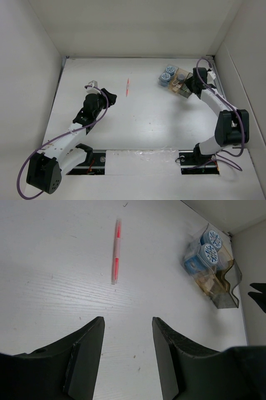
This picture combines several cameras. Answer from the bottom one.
> Follow the gripper's pointing line: does it get within 4 centimeters of the red-and-pink stick @ (117, 252)? Yes or no?
no
> After going 14 centimeters forward, am I still short of the red-and-pink stick @ (117, 252)? Yes or no?
yes
